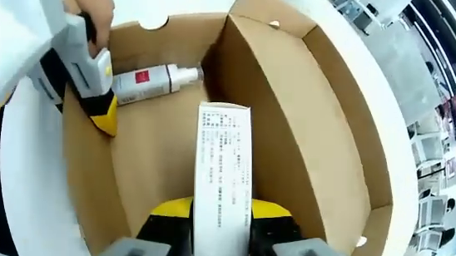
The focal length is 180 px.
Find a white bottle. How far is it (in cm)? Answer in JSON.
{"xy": [152, 82], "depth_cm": 18.1}
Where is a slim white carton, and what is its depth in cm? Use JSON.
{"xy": [221, 194], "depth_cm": 8.3}
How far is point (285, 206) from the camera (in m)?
0.137
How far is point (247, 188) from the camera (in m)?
0.085
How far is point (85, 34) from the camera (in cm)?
7.8
